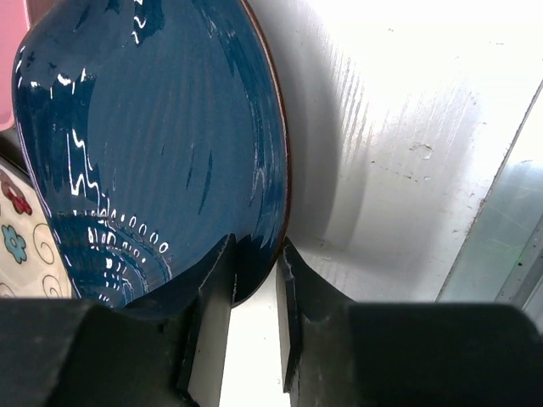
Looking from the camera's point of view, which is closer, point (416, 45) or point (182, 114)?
point (416, 45)

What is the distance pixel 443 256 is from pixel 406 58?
0.233ft

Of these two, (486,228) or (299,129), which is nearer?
(486,228)

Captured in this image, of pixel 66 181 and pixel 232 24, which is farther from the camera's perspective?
pixel 66 181

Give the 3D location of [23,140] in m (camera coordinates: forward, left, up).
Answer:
(0.162, 0.123, 0.034)

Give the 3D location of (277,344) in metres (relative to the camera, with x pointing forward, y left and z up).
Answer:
(0.174, -0.003, -0.072)

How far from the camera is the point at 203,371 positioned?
0.063 meters

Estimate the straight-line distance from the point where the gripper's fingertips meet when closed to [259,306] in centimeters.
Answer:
4.1

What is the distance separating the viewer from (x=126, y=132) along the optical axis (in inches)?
6.11

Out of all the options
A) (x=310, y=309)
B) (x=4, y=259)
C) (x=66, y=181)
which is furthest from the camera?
(x=4, y=259)

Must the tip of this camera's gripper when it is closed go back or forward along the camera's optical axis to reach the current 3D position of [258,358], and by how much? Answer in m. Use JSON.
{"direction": "forward", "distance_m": 0.034}

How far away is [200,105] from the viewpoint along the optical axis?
0.448 ft

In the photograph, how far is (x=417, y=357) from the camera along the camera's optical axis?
0.032m

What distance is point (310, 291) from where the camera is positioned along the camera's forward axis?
8.6cm

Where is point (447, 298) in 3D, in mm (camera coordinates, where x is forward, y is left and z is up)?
(126, -67, -34)

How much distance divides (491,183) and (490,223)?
1.4 centimetres

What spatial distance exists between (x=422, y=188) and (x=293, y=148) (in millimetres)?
52

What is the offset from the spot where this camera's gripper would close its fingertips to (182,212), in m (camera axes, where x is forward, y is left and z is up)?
(0.006, 0.035, 0.015)

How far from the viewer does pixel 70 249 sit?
0.182 m

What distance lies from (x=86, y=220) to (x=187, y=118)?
8.5cm

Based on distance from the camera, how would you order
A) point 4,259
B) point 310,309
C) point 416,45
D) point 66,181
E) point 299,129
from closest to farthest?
point 310,309 → point 416,45 → point 299,129 → point 66,181 → point 4,259

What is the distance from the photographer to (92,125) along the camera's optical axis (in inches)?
6.24

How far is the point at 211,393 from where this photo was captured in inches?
3.13

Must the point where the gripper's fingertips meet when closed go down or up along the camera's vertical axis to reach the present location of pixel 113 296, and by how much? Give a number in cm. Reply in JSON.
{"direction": "down", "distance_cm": 3.3}

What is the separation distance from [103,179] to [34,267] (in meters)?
0.150

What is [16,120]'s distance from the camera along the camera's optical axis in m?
0.159
